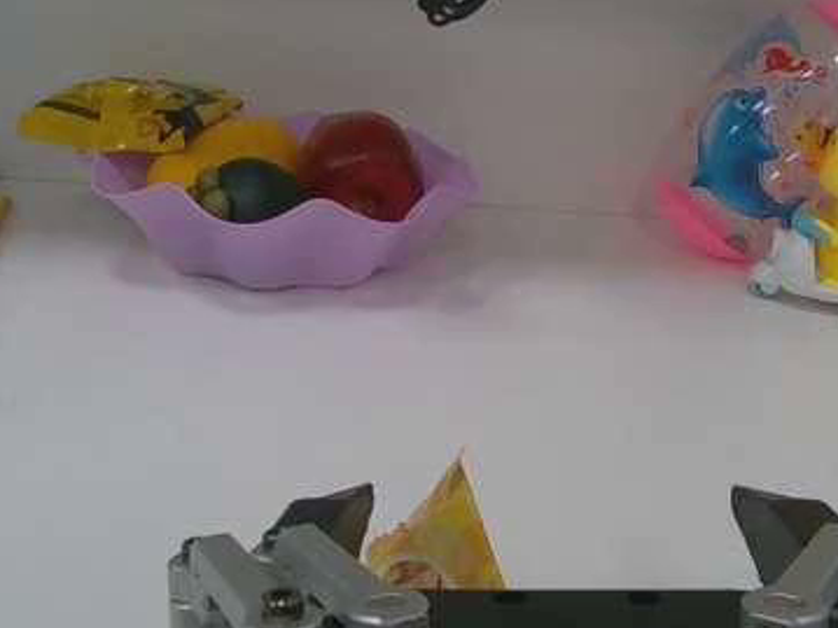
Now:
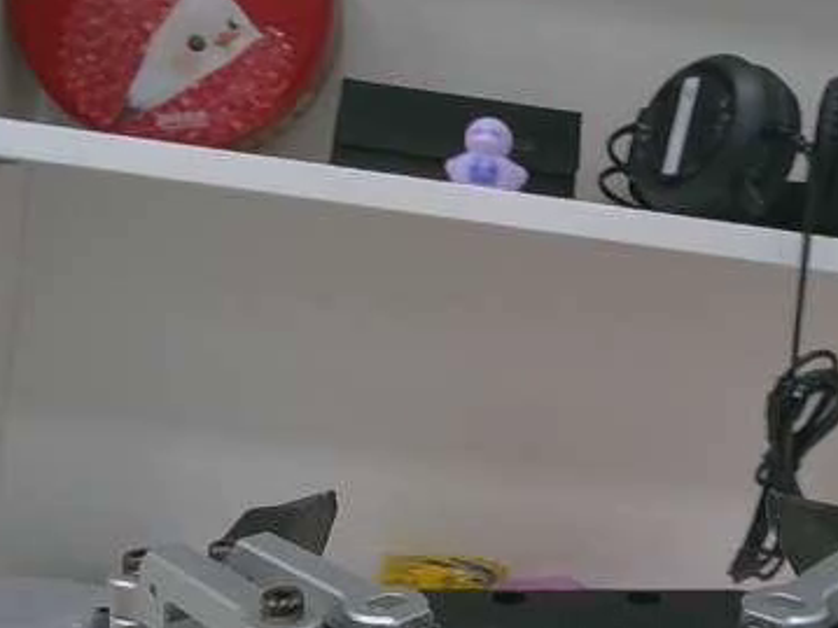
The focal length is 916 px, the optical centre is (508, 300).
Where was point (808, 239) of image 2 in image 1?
out of view
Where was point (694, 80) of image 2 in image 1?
out of view
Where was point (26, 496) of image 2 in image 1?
out of view
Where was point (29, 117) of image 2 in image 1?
out of view
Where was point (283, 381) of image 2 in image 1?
out of view
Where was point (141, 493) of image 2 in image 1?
out of view
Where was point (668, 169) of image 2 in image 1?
out of view
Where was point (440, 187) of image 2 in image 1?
out of view
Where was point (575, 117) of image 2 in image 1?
out of view
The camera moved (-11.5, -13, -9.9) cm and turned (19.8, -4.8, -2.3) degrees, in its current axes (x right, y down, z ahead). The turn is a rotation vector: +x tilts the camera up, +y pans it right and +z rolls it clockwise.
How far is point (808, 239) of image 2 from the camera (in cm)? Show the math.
Same point in image 1: out of view, so can't triangulate
Depth by eye ≈ 45.4 cm
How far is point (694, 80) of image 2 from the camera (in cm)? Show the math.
Same point in image 1: out of view, so can't triangulate
Depth by eye ≈ 50.6 cm
